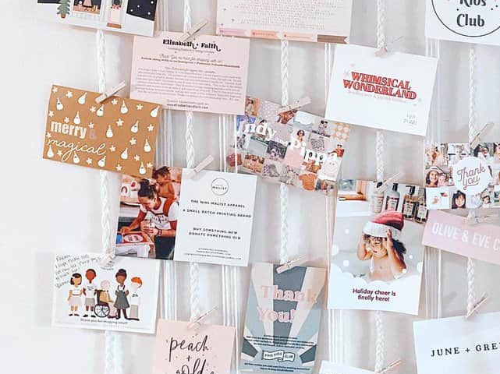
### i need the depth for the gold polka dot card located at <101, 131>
~1171 mm

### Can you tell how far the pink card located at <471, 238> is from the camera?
~1174 mm

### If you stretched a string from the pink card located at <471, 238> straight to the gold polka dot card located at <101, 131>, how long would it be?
~404 mm

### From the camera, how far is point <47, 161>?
~1190 mm

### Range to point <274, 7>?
~1165 mm

